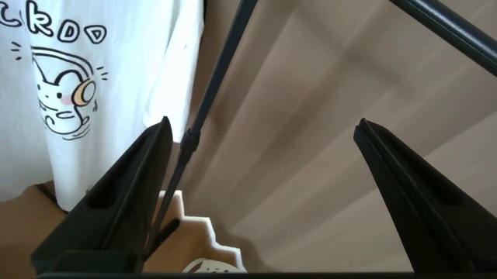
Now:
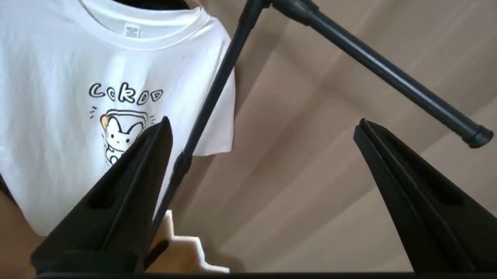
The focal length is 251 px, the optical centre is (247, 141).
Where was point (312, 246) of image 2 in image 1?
[326, 232]
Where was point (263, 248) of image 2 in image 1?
[274, 231]
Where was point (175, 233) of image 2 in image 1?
[186, 213]
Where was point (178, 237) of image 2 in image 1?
[188, 217]
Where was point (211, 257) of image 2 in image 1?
[222, 238]
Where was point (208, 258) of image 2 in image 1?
[219, 239]
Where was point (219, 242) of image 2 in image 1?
[230, 224]
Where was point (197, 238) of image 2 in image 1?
[208, 218]
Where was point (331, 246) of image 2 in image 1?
[346, 233]
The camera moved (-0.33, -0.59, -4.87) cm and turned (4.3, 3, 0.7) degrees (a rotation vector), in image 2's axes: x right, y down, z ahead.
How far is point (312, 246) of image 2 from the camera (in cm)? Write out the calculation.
In image 1: (326, 232)
Lens distortion: small
With the camera's turn undone = (326, 232) rotated by (-4.3, -3, -0.7) degrees = (315, 251)
Disparity in y = 251 - 246 = 5 px, too small to triangulate
Depth by eye ~ 81.5 cm
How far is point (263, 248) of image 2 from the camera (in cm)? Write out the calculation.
In image 1: (274, 231)
Lens distortion: small
With the camera's turn undone = (274, 231) rotated by (-4.3, -3, -0.7) degrees = (263, 252)
Disparity in y = 252 - 248 = 4 px, too small to triangulate
Depth by eye ~ 94.3 cm
